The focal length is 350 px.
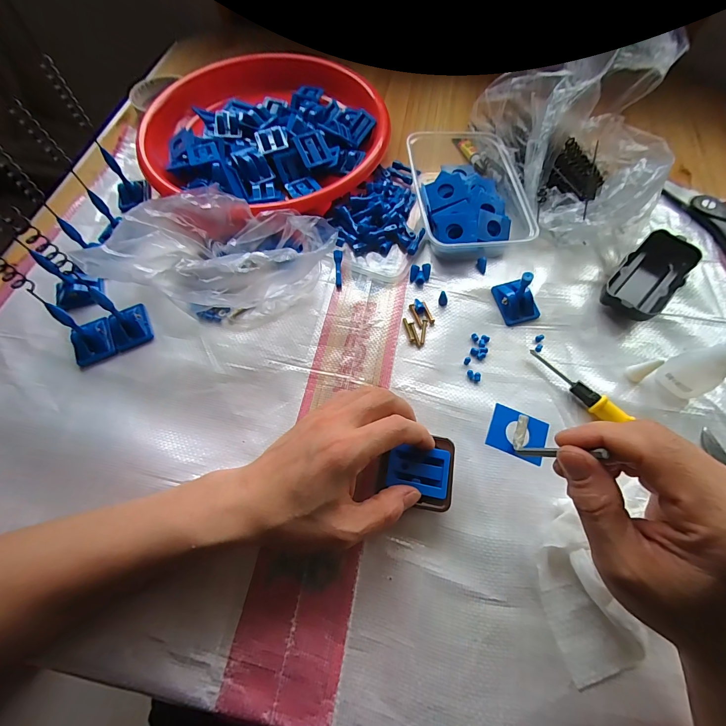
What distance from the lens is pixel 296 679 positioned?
22.4cm

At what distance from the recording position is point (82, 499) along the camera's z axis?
0.895 ft

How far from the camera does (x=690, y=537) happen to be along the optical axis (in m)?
0.146

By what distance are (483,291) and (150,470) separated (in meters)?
0.345

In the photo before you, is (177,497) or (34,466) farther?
(34,466)

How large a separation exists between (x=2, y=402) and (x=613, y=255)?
61.6 centimetres

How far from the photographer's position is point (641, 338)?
0.336 m

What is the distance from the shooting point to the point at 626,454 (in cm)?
16.1

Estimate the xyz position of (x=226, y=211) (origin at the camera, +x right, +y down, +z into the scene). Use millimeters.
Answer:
(-137, -151, 347)

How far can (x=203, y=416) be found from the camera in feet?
0.997

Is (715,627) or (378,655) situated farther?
(378,655)

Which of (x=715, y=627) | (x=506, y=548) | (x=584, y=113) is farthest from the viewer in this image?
(x=584, y=113)

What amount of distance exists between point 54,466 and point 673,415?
20.59 inches

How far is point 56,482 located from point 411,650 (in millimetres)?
300

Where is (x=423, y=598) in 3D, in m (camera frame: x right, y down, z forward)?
(0.042, 0.165, 0.243)

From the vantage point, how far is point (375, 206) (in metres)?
0.379

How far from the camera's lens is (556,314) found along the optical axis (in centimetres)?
34.2

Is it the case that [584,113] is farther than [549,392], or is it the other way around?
[584,113]

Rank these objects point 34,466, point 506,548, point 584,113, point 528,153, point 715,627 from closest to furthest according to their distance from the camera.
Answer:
1. point 715,627
2. point 506,548
3. point 34,466
4. point 528,153
5. point 584,113

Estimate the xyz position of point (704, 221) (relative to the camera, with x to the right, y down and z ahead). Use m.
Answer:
(0.382, -0.159, 0.388)

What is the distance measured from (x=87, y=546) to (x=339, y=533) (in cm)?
14.5

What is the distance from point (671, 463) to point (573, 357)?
0.635ft

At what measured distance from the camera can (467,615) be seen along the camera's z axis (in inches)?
9.41
